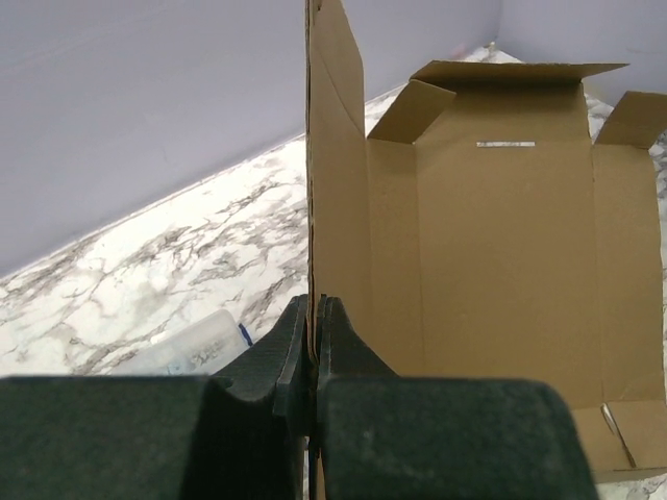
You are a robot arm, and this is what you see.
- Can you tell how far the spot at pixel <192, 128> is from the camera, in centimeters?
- Roughly 58.6 cm.
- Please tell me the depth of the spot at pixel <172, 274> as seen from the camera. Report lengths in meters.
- It's about 0.538 m away.
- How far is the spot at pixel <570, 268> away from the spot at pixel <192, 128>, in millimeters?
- It comes to 512 mm.
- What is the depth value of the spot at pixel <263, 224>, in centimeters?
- It's roughly 57.5 cm from the lens.
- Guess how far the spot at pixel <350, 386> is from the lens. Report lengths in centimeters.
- Depth: 3.4 cm.
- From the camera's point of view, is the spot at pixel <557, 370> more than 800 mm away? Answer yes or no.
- No
